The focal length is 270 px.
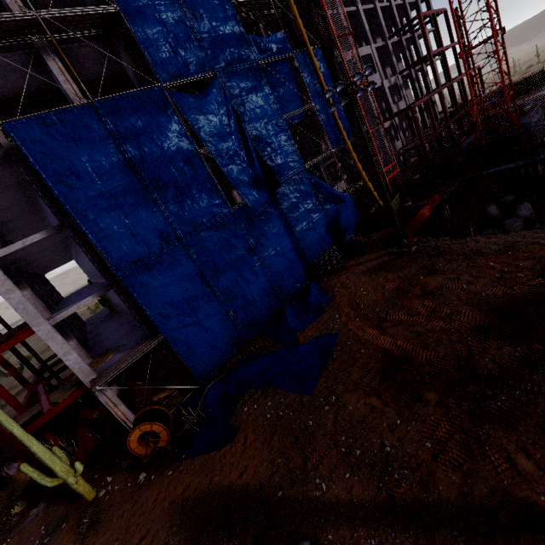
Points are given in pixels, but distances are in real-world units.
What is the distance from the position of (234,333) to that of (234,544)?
10.7 m

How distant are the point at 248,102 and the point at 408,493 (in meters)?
22.1

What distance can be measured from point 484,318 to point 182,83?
20.1 metres

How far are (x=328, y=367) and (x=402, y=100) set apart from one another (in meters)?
37.6

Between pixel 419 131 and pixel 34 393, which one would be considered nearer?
pixel 34 393

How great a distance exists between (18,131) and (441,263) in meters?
22.0

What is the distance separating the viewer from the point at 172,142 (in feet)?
52.5

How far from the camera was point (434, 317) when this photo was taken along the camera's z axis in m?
12.4

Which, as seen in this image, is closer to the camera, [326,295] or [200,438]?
[200,438]

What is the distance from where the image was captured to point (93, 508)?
12.0 m

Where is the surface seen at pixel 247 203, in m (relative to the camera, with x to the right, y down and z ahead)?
(-1.69, -4.61, 18.34)

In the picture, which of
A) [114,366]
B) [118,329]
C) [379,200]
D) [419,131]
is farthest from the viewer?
[419,131]

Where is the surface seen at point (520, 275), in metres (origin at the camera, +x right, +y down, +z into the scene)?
(10.90, 0.13, 11.97)

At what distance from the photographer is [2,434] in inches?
507

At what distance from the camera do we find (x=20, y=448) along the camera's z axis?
1320 centimetres

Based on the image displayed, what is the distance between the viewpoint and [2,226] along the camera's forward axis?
22688 mm

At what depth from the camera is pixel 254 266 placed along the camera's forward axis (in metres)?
19.0

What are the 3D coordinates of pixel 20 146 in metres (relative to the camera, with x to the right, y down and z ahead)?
(-11.21, -5.62, 12.10)

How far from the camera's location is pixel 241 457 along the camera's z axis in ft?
35.5

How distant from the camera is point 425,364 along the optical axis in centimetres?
1057

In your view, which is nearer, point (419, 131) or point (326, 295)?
point (326, 295)

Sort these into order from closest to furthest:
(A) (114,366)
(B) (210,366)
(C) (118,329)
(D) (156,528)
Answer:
(D) (156,528)
(A) (114,366)
(B) (210,366)
(C) (118,329)

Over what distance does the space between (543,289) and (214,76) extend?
20.9m
